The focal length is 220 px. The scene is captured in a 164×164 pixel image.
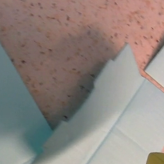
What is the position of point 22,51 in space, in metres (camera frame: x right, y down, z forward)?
(-0.041, -0.022, 0.146)

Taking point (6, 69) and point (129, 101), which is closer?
point (6, 69)

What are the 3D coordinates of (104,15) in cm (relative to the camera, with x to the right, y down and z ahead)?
(1.6, -4.9, 16.4)

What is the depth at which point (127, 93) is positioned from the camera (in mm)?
157

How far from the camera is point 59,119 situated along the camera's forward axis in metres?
0.147

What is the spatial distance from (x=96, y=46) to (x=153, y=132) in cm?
7.5

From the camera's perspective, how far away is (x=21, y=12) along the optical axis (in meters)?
0.149

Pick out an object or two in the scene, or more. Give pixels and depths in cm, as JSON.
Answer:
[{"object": "paper box", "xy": [127, 139], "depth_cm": 15.7}]

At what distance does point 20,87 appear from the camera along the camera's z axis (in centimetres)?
14.1

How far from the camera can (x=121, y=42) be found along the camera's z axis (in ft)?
0.540

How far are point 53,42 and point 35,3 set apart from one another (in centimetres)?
3.2

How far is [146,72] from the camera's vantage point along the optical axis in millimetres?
167

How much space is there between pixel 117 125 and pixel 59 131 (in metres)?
0.047

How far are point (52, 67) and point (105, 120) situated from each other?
5.2 centimetres

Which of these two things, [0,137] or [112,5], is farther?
[112,5]

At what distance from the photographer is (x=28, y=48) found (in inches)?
5.82

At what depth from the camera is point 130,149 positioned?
0.157 meters
